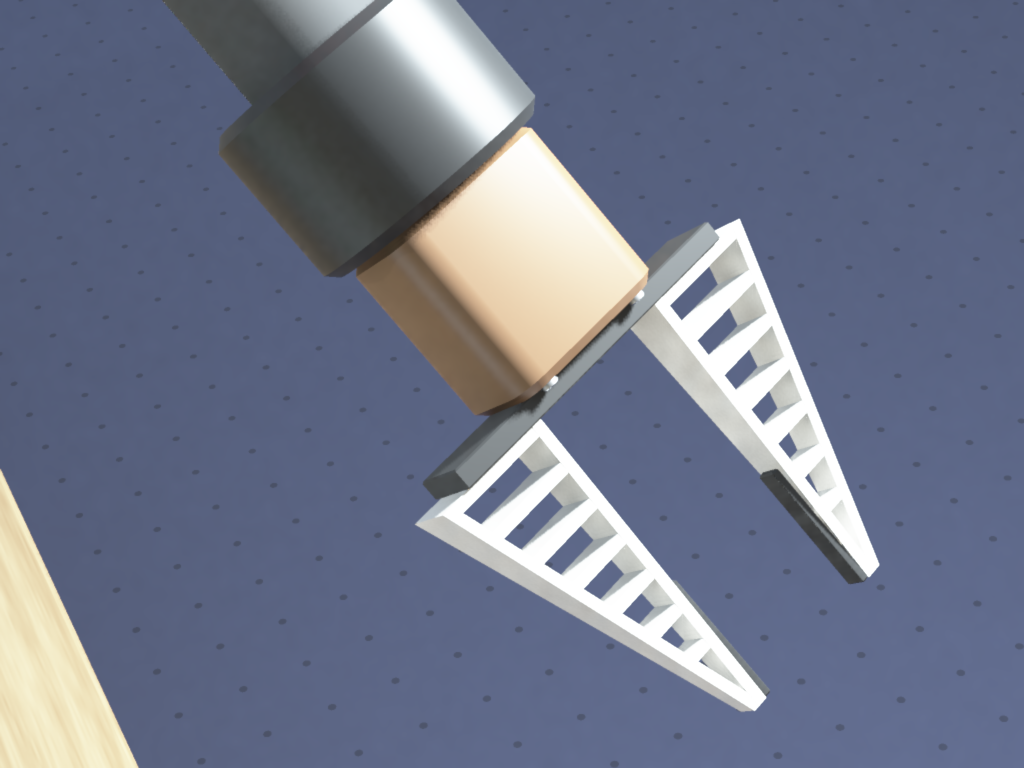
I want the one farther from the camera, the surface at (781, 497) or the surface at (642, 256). The surface at (642, 256).
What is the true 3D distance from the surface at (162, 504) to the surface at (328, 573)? Roughly 0.6 feet.
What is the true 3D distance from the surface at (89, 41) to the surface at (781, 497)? Roughly 6.5 feet.
